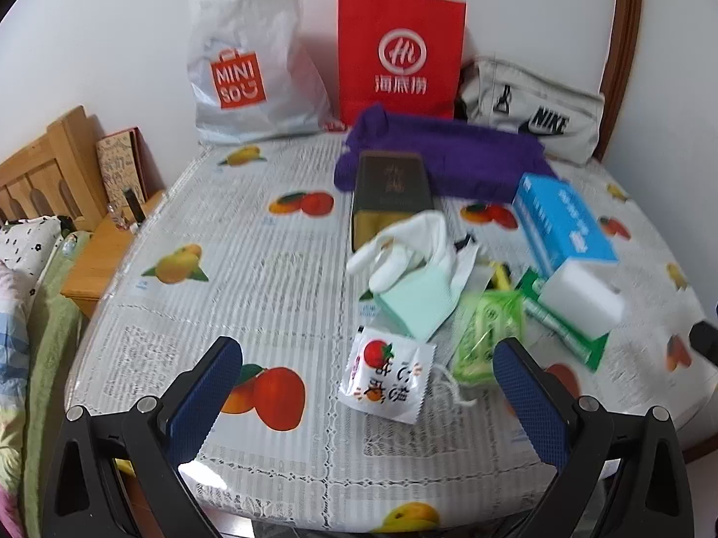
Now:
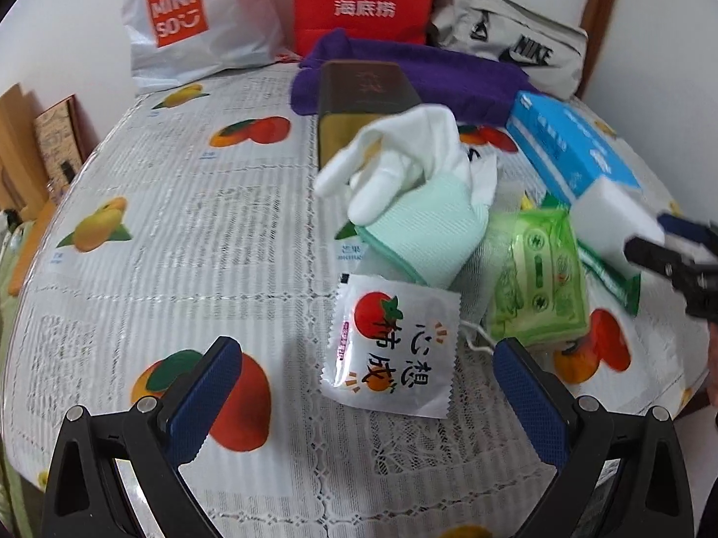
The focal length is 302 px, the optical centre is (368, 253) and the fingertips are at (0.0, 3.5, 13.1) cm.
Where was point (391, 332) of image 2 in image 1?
[385, 365]
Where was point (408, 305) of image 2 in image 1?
[398, 350]
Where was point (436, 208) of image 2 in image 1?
[425, 288]
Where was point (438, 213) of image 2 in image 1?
[426, 291]
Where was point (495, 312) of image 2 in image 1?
[457, 360]
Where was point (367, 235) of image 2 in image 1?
[380, 300]
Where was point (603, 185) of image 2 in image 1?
[566, 268]
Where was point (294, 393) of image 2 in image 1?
[321, 397]
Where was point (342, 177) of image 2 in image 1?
[365, 263]
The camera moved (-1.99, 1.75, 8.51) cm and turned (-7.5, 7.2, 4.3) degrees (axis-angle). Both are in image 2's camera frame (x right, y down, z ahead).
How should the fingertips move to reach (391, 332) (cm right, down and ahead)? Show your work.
Match in image 1: (385, 365)
Lens distortion: small
Corrected for the turn = (385, 365) rotated by (7.5, -7.2, -4.3) degrees = (354, 322)
Shift in x = 354 − 391 = -37 px
Pixels from centre = 354 − 368 = -14 px
Depth = (focal length × move right − pixels from centre × move ahead) / shift = (302 × (-1.99) − (-14) × 8.51) / (-37) = (-600.98 − (-119.14)) / (-37) = -481.84 / (-37) = 13.0 cm
Right of the camera = (x − centre x) × depth / focal length = (391 − 368) × 13.0 / 302 = 1.0 cm
Down from the camera = (y − centre y) × depth / focal length = (332 − 253) × 13.0 / 302 = 3.4 cm
Offset = (right, down, depth) − fingertips = (1.0, 3.4, 13.0) − (0.0, 3.5, 13.1) = (1.0, -0.1, -0.1) cm
Between the fingers? yes
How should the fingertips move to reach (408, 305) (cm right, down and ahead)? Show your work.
Match in image 1: (398, 350)
Lens distortion: small
Corrected for the turn = (398, 350) rotated by (7.5, -7.2, -4.3) degrees = (365, 306)
Shift in x = 365 − 408 = -43 px
Pixels from centre = 365 − 368 = -3 px
Depth = (focal length × move right − pixels from centre × move ahead) / shift = (302 × (-1.99) − (-3) × 8.51) / (-43) = (-600.98 − (-25.53)) / (-43) = -575.45 / (-43) = 13.4 cm
Right of the camera = (x − centre x) × depth / focal length = (408 − 368) × 13.4 / 302 = 1.8 cm
Down from the camera = (y − centre y) × depth / focal length = (305 − 253) × 13.4 / 302 = 2.3 cm
Offset = (right, down, depth) − fingertips = (1.8, 2.3, 13.4) − (0.0, 3.5, 13.1) = (1.8, -1.2, 0.3) cm
Between the fingers? maybe
